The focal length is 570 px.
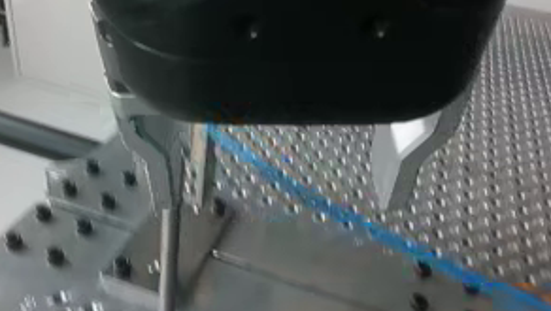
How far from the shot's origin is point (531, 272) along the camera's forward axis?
395 millimetres

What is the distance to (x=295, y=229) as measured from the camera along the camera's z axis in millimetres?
398

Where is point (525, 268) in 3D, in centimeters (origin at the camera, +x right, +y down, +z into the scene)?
(16.7, 7.6, 39.8)

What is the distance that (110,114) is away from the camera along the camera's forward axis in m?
1.795

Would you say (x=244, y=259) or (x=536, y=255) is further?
(x=536, y=255)

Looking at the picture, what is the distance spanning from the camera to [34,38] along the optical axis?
5.877 feet

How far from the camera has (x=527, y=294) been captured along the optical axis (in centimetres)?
37.7

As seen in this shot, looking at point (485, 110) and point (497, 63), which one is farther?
point (497, 63)

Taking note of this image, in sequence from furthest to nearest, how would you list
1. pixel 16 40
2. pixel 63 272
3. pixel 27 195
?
pixel 16 40, pixel 27 195, pixel 63 272

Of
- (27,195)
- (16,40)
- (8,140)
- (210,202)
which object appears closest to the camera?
(210,202)

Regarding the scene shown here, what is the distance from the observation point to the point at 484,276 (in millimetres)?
386

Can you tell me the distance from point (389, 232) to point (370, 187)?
5.3 cm

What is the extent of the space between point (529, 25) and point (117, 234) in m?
0.704

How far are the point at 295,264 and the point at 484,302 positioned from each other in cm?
11.8

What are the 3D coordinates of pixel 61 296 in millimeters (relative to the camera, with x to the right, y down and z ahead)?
(-121, 80, 318)

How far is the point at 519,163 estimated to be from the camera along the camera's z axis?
0.516m

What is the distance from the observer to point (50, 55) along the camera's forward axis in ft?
5.919

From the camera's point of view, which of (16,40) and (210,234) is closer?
(210,234)

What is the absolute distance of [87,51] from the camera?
175.8cm

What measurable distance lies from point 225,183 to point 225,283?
0.102 meters

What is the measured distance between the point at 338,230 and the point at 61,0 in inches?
61.00

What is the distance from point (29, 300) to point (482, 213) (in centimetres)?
32.3

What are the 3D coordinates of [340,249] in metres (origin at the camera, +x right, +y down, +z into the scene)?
(0.043, 0.063, 0.387)
